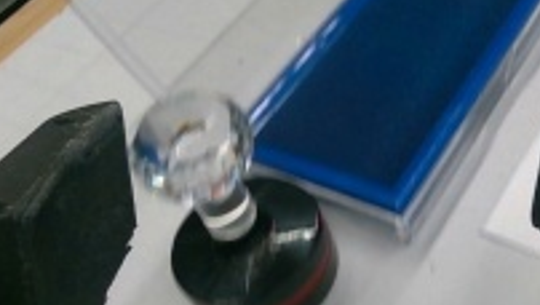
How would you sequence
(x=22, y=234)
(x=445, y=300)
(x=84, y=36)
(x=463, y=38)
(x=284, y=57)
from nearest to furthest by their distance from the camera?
(x=22, y=234)
(x=445, y=300)
(x=463, y=38)
(x=284, y=57)
(x=84, y=36)

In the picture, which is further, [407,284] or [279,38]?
[279,38]

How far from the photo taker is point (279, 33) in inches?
11.91

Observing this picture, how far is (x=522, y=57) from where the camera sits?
0.742 feet

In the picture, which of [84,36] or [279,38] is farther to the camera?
[84,36]

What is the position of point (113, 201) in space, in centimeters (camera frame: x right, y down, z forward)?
(-2.7, 0.9, 10.1)

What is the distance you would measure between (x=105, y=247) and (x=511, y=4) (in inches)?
7.88

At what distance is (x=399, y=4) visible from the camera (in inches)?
10.18

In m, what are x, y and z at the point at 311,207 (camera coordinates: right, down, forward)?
(0.014, 0.018, 0.190)

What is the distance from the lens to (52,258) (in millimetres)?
80

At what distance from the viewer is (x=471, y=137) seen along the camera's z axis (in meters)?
0.21

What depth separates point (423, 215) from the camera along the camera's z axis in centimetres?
19.4

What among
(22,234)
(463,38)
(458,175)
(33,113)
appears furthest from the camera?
(33,113)

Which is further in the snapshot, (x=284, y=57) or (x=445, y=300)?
(x=284, y=57)

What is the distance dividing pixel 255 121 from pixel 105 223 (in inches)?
5.66

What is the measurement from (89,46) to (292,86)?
175mm

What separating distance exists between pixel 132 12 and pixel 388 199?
121 millimetres

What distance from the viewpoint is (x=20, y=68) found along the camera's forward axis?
0.38 meters

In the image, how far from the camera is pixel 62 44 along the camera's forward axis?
38.1cm

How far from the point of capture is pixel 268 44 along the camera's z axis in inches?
11.83

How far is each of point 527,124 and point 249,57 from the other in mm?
143

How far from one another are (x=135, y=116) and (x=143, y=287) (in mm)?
106

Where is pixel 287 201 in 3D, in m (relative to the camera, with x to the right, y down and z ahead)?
(0.006, 0.017, 0.194)
